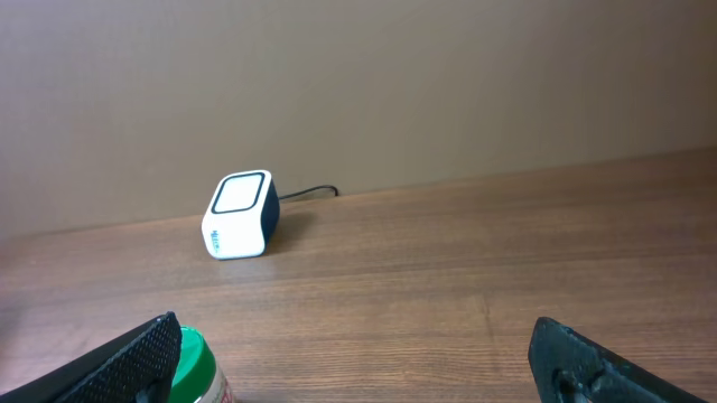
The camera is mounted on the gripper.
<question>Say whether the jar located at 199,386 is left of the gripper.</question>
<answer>Yes.</answer>
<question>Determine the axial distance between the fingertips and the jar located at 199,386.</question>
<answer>8.7 centimetres.</answer>
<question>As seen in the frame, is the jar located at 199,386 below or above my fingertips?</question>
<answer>Below.</answer>
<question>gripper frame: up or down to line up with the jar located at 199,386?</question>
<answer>Down.</answer>
